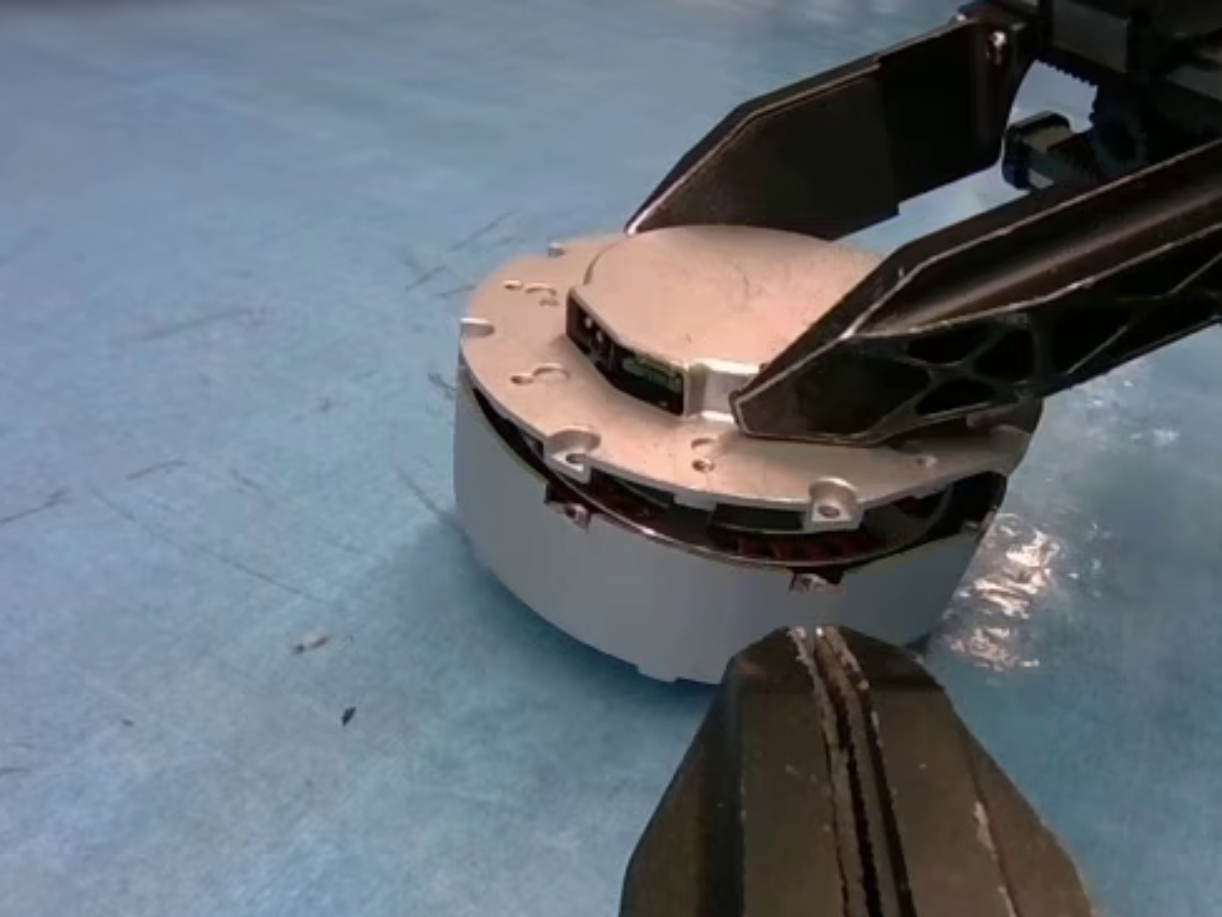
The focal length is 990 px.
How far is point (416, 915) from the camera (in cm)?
12.3
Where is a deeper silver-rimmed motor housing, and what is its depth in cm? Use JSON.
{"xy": [662, 534], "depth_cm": 13.3}
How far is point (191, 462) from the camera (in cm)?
18.9
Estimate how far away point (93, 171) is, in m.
0.296
